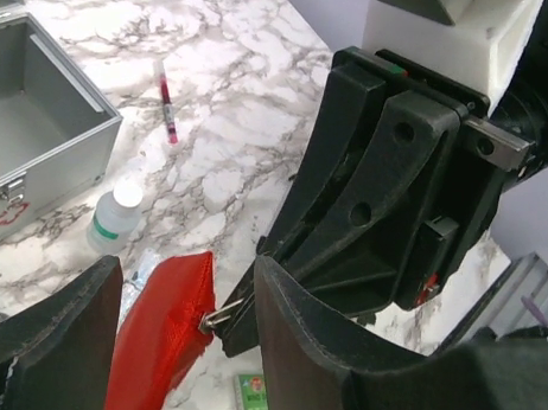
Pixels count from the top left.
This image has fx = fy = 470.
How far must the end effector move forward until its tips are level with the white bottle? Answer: approx. 20.1 centimetres
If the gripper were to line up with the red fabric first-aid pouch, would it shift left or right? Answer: left
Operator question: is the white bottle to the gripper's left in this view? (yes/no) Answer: yes
